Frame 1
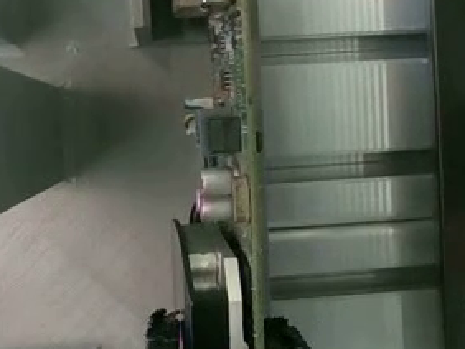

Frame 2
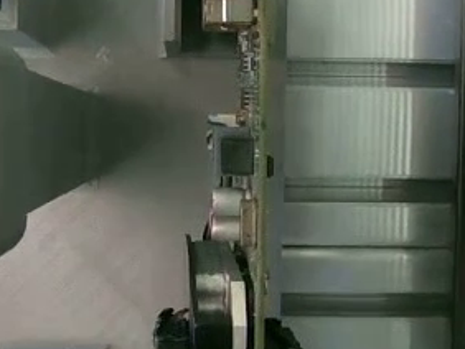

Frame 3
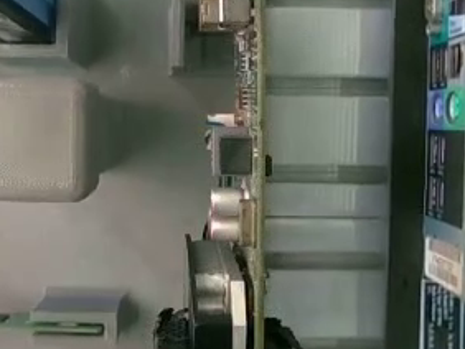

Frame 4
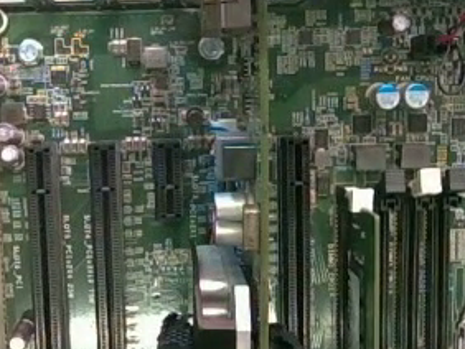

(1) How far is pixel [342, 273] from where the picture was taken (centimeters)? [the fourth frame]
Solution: Its depth is about 22.3 centimeters.
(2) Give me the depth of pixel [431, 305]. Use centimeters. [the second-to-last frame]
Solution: About 28.7 centimeters.
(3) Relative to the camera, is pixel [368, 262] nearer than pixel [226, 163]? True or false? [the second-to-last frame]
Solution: False.
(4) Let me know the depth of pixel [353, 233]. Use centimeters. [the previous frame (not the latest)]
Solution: I'd say 29.9 centimeters.
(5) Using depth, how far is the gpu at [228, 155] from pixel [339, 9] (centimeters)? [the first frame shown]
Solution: Approximately 9.5 centimeters.
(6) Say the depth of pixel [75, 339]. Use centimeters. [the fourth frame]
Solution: About 21.7 centimeters.
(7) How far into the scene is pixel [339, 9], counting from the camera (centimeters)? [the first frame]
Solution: I'd estimate 21.8 centimeters.
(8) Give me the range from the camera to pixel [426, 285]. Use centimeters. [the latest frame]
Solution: 22.6 centimeters.
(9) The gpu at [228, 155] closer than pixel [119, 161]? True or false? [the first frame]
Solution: True.
